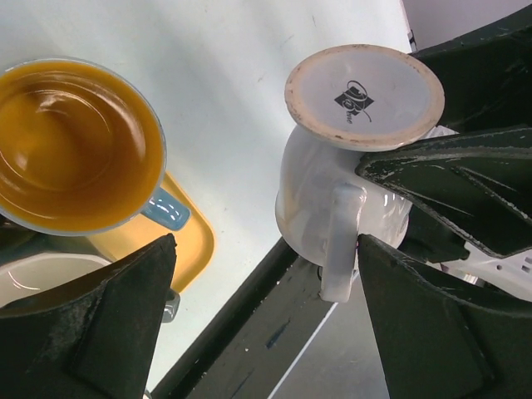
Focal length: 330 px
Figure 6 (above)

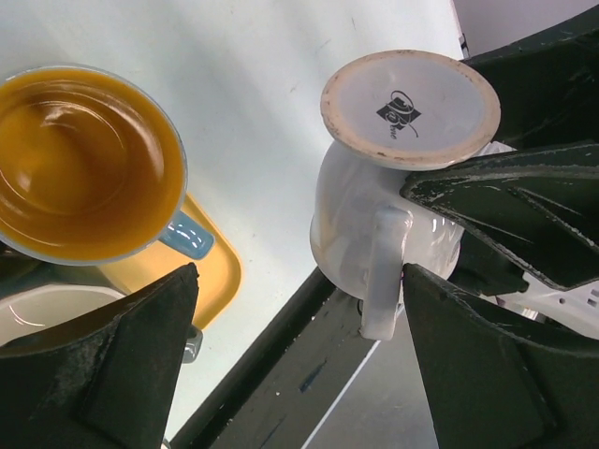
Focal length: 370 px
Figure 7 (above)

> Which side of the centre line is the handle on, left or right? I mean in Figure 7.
Right
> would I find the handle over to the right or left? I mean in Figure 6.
Right
